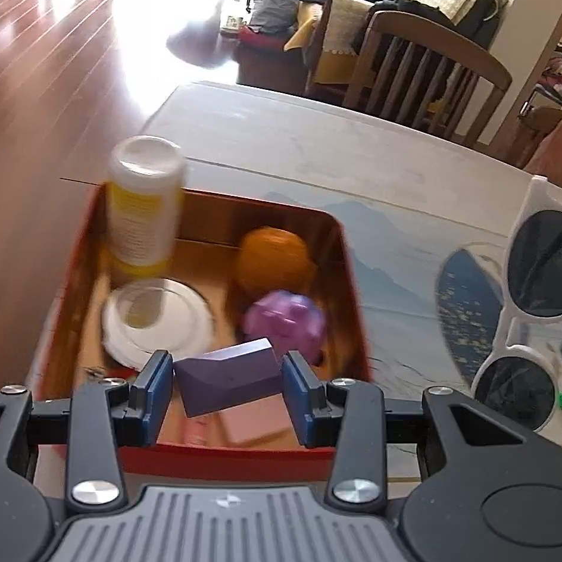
Tell me whether the purple toy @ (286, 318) is left or right of the yellow-white bottle in the image. Right.
Toward which side of the frame must the orange ball be moved to get to the yellow-white bottle? Say left or right. Left.
Check this for me: is the yellow-white bottle wider than 0.1 metres? (yes/no) No.
When the yellow-white bottle is moved to the orange ball, is the motion up or down in the image? Down.
Take the yellow-white bottle as the reference point: in the frame, is the purple toy up or down from it? Down.
